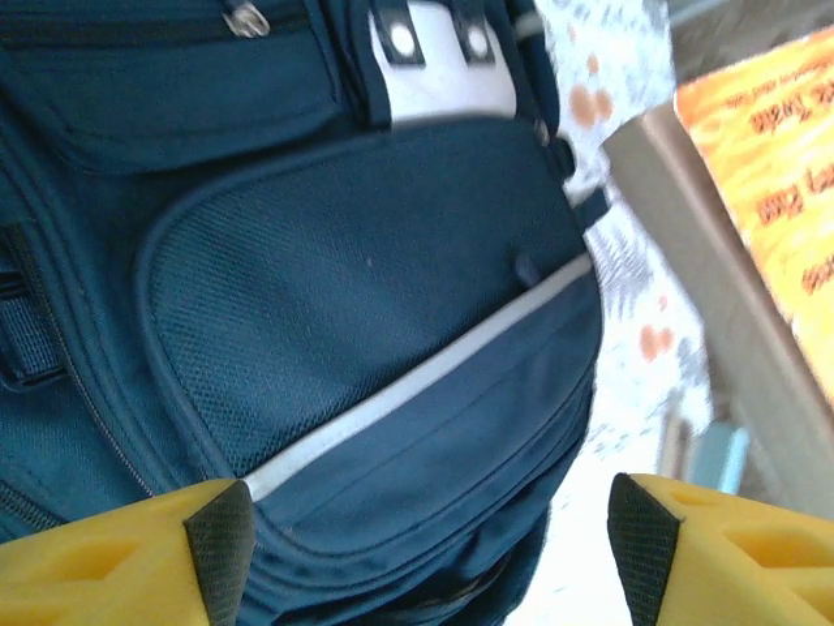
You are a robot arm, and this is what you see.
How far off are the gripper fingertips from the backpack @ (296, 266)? It's 0.116 m.
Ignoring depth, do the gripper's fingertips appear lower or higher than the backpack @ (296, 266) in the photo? The gripper's fingertips are lower in the photo.
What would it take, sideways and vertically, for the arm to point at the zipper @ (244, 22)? Move 0.070 m left and 0.088 m up.
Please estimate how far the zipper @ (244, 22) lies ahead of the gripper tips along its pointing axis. I'd say 0.150 m.
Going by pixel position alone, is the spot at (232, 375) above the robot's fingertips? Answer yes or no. Yes.
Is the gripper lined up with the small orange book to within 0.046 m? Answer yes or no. No
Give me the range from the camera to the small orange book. The depth is 0.147 m.
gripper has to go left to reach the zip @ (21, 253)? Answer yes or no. Yes
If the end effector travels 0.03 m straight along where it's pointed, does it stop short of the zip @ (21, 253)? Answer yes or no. Yes
